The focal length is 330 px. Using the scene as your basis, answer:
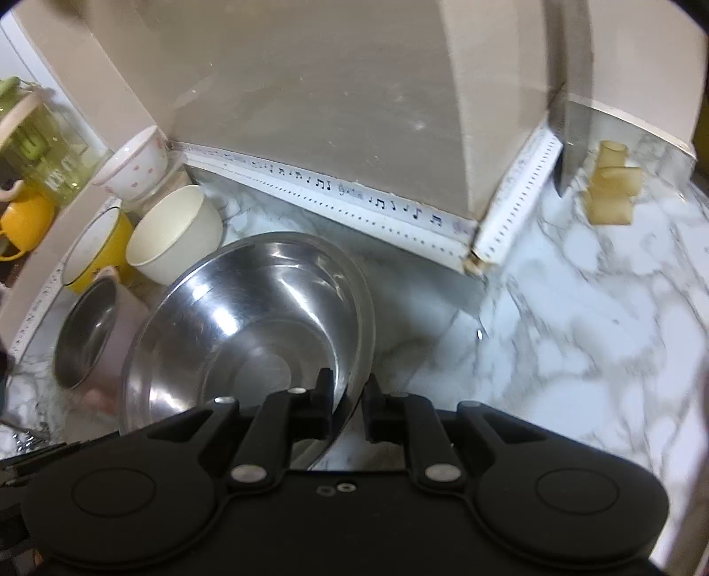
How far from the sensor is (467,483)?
0.177 feet

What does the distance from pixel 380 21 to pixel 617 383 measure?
0.774 ft

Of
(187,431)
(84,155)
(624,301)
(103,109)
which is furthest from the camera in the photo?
(84,155)

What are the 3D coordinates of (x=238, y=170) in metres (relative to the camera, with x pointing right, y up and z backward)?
(-0.111, 0.133, -0.306)

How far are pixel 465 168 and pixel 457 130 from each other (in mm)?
21

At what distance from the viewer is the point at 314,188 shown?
24.3 cm

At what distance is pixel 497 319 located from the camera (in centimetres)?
20.6

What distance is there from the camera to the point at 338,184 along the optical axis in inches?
8.79

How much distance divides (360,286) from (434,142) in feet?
0.25

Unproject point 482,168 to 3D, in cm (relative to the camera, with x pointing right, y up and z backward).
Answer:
(6.6, 6.5, -14.3)

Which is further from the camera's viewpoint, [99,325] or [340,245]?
[99,325]

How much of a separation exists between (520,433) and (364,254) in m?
0.20

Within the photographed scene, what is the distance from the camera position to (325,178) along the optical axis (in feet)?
0.75

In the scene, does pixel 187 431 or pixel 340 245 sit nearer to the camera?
pixel 187 431

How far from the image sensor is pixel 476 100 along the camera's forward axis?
0.11 meters

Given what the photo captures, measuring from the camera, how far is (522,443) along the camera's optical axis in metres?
0.06

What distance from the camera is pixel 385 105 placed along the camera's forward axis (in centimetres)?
13.1

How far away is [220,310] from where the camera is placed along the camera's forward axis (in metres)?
0.21

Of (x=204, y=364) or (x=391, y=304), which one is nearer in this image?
(x=204, y=364)

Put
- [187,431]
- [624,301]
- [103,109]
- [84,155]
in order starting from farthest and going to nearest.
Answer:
[84,155] → [103,109] → [624,301] → [187,431]

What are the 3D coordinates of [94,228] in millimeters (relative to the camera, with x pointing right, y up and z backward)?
(-372, 106, -374)

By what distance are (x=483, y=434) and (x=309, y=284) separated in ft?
0.47

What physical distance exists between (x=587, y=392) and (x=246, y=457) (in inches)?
7.87
